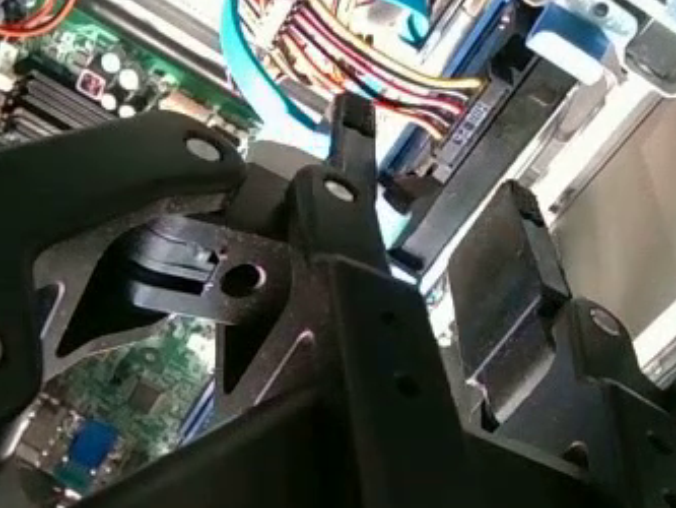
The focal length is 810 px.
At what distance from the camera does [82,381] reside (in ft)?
1.470

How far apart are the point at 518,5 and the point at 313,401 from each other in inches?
4.64

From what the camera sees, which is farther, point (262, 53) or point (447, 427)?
point (262, 53)

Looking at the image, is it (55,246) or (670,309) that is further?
(670,309)

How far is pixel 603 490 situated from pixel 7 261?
0.067 meters

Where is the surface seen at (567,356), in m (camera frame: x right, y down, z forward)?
(0.032, 0.014, 0.112)

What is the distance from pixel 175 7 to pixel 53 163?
262 mm

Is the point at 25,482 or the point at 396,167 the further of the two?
the point at 396,167

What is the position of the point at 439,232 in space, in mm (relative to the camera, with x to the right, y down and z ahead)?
(26, -5, 201)

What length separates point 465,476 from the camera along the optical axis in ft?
0.244

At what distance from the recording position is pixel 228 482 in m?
0.072

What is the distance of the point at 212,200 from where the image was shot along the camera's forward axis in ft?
0.337

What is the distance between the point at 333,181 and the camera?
11.7cm

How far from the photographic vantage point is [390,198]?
19.6cm

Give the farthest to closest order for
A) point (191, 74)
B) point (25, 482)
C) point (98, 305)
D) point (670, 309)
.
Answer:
point (191, 74)
point (670, 309)
point (98, 305)
point (25, 482)

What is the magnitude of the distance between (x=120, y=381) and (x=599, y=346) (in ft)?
1.204

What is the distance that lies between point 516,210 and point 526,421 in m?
0.046

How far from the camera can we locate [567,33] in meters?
0.161

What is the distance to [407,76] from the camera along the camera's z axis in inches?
6.80

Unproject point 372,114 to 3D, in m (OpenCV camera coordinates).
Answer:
(0.006, -0.025, 0.143)

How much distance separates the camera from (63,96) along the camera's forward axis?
347 millimetres

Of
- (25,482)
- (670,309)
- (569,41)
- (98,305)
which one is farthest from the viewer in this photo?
(670,309)
